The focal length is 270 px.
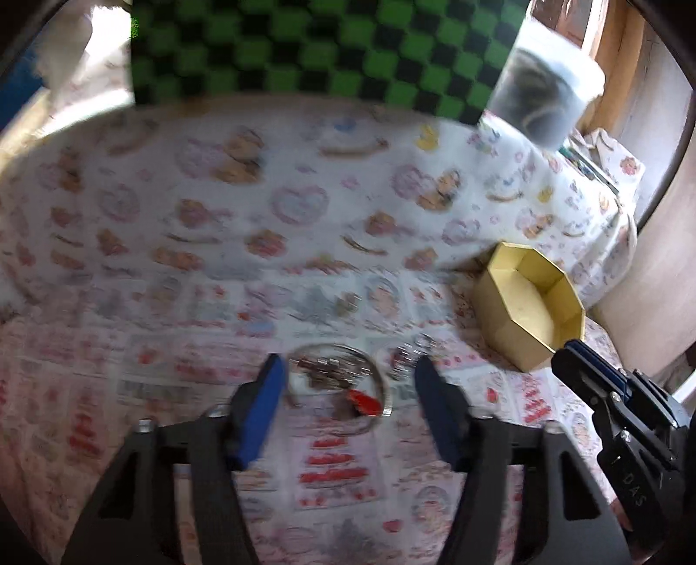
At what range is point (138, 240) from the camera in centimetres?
15.4

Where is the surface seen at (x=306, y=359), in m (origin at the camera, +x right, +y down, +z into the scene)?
(-0.026, 0.046, 0.172)

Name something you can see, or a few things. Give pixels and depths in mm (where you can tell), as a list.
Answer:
- thin bangle (344, 383)
- red heart pendant (363, 402): 156 mm
- gold box (529, 304): 239 mm

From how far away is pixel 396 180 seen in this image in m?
0.160

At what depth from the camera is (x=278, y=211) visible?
168 mm

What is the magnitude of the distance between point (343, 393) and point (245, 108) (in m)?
0.176

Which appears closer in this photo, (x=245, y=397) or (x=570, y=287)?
(x=245, y=397)

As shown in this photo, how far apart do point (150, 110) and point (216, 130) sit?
44 mm

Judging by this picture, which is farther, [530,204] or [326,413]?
[530,204]

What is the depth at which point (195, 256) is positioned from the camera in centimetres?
18.4

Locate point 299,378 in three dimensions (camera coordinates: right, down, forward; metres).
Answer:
(-0.030, 0.056, 0.163)

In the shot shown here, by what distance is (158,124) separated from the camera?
0.097 meters

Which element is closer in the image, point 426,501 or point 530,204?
point 426,501

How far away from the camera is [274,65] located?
0.252 feet

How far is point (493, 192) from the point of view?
6.92 inches

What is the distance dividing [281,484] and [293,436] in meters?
0.032

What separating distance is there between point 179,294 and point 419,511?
8.89 inches

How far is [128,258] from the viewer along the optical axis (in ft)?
0.542
